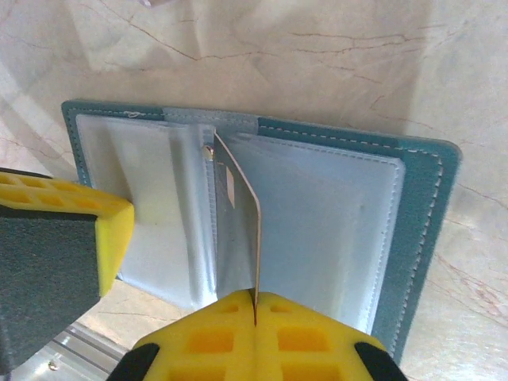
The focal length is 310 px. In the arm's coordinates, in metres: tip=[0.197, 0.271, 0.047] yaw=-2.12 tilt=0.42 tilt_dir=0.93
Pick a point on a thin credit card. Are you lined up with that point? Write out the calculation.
Thin credit card: at (239, 210)
Going straight down, the gripper lands at: (289, 250)
Gap right in the picture ≈ -0.015 m
Gap up in the picture ≈ 0.020 m
Picture right, in the arm's axes = (cos(yaw), sin(yaw)) = (cos(-2.12), sin(-2.12)) = (-0.522, -0.853)
Picture up, in the arm's axes = (-sin(yaw), cos(yaw)) = (0.853, -0.522)
Move = gap right × picture right + gap up × picture up = -0.015 × (-0.522, -0.853) + 0.020 × (0.853, -0.522) = (0.025, 0.002) m
Target = tip + move = (0.197, 0.271) + (0.025, 0.002) = (0.222, 0.273) m
Distance to move = √(0.025² + 0.002²) = 0.025 m
Lined up (within 0.02 m)? 0.025 ≥ 0.02, so no
